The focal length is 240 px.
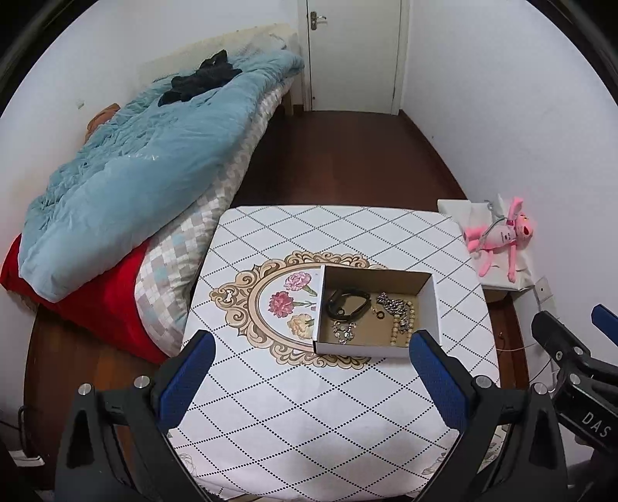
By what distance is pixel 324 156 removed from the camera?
56.94 inches

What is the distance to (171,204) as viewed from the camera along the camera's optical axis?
442 millimetres

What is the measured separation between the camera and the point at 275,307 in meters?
0.393

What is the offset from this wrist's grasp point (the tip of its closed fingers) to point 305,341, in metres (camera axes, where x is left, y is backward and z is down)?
(0.009, -0.229, 0.089)

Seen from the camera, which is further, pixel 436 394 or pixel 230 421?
pixel 230 421

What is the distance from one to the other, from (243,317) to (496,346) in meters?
0.963

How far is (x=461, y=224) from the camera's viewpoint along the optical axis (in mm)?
813

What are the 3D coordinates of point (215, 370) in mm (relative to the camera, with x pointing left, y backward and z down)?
(153, -331, 172)

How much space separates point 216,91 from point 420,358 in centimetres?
141.6

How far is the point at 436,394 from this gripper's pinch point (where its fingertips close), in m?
0.077

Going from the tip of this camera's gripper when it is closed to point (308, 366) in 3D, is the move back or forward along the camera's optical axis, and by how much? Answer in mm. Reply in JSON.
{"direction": "forward", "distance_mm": 206}

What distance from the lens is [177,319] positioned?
0.404m

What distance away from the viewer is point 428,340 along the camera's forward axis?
0.306ft

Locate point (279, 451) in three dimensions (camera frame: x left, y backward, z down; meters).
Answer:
(0.046, -0.260, 0.272)

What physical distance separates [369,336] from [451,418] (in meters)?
0.304

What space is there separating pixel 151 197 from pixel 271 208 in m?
0.274

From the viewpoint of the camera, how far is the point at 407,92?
163.3cm

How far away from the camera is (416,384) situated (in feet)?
1.011

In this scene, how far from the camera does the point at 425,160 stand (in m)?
1.439

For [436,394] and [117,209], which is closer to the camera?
[436,394]

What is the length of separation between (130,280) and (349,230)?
18.19 inches

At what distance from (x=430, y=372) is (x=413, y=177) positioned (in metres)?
1.483

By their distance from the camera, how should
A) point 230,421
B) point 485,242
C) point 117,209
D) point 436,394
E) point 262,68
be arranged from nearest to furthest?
1. point 436,394
2. point 230,421
3. point 117,209
4. point 485,242
5. point 262,68

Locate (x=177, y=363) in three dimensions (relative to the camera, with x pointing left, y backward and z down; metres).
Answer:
(0.053, -0.077, 0.040)

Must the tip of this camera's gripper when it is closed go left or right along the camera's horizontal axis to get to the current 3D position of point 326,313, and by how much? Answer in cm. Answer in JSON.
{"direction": "right", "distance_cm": 2.6}

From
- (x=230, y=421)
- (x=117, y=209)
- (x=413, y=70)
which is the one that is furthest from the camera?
(x=413, y=70)

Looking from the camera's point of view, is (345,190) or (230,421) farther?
(345,190)
